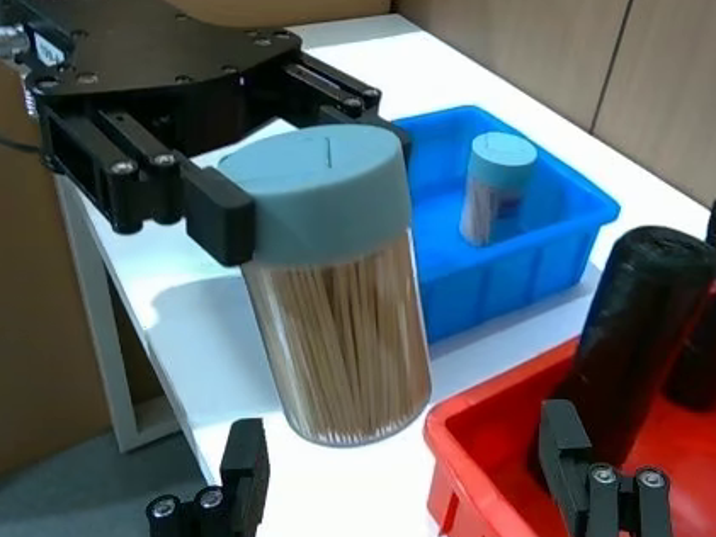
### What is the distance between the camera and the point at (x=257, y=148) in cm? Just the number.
17.8

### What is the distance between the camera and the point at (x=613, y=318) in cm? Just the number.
29.1

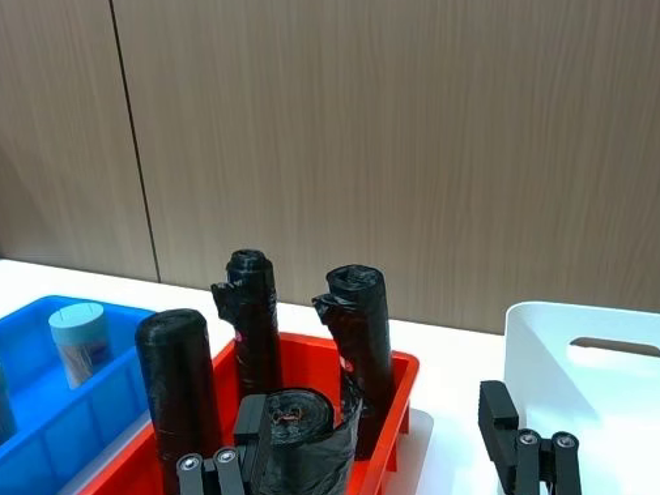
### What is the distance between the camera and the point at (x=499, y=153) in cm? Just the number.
54.5

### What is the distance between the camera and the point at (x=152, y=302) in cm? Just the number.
73.4

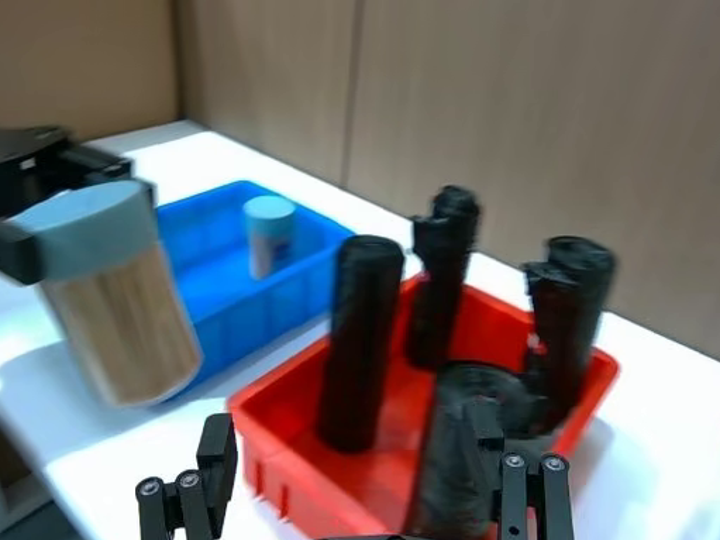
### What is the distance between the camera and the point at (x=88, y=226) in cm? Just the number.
17.9

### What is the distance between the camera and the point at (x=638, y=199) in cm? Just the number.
54.9

